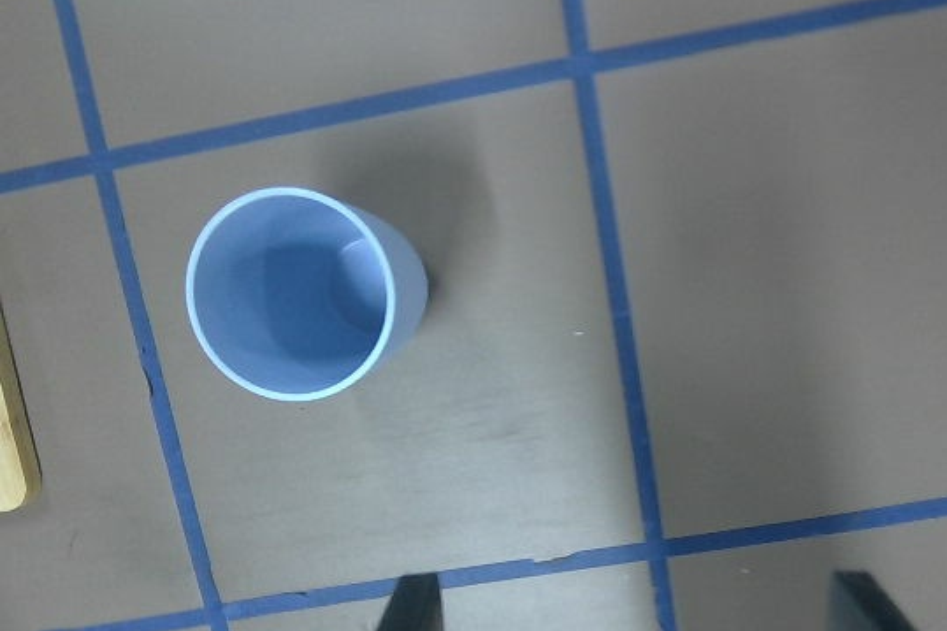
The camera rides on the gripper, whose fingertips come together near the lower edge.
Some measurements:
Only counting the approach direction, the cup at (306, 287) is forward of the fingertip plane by 0.248 meters.
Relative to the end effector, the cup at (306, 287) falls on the left.
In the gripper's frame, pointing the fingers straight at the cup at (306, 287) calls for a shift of 0.147 meters left and 0.044 meters up.
